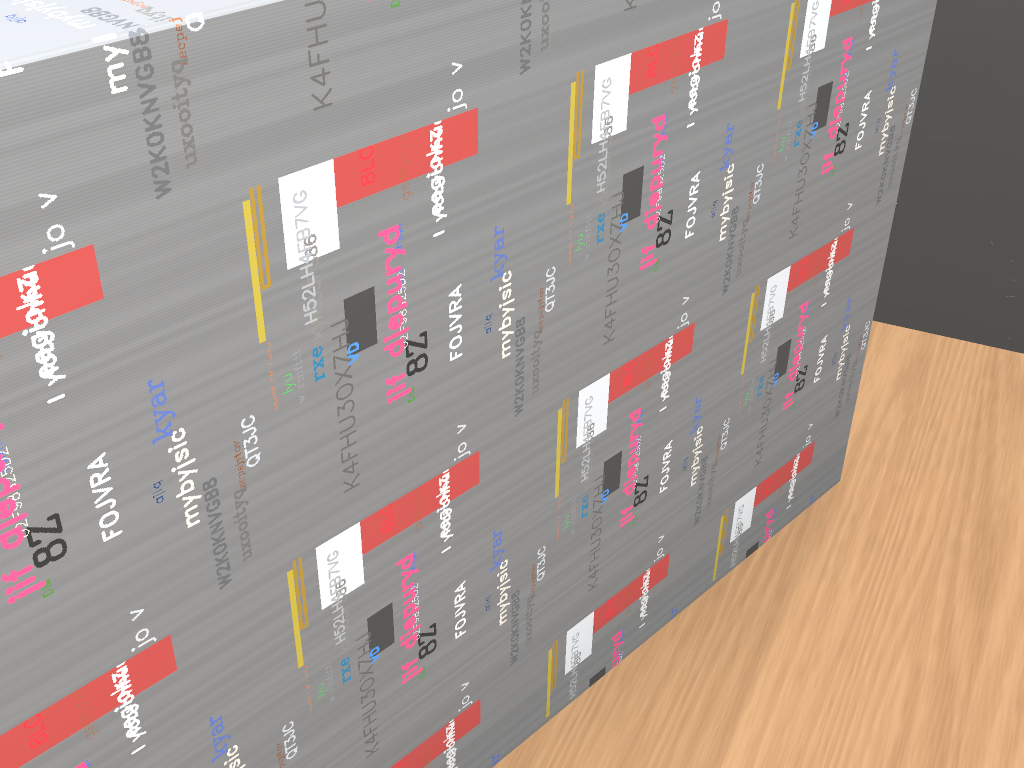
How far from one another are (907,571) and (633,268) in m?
0.154

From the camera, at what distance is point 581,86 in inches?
8.34

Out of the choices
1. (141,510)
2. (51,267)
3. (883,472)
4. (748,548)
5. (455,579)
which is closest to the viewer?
(51,267)

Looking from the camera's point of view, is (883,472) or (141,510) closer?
(141,510)

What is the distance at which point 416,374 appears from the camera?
0.689ft

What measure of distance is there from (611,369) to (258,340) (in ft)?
0.313

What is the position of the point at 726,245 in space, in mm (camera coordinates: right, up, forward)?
(48, 31, 270)

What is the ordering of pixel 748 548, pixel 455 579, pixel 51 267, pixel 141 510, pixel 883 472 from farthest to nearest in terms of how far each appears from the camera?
pixel 883 472
pixel 748 548
pixel 455 579
pixel 141 510
pixel 51 267

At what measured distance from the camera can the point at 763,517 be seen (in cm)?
34.7

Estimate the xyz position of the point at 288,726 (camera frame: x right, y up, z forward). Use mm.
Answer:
(-41, -63, 223)

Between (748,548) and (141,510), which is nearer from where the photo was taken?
(141,510)

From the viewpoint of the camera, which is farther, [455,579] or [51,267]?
[455,579]

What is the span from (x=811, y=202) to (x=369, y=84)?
0.485 feet

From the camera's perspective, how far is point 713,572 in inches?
13.24

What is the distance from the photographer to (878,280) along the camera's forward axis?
1.115ft

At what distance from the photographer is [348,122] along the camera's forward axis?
17.6 centimetres

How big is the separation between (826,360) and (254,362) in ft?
0.650

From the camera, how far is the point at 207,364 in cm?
17.5

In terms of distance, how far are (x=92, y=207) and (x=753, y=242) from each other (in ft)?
0.547

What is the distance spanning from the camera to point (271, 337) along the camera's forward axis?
7.17 inches

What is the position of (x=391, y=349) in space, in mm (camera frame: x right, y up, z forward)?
(-20, 6, 203)

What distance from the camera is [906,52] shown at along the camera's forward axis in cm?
29.7

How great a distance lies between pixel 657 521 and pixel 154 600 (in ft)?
0.475
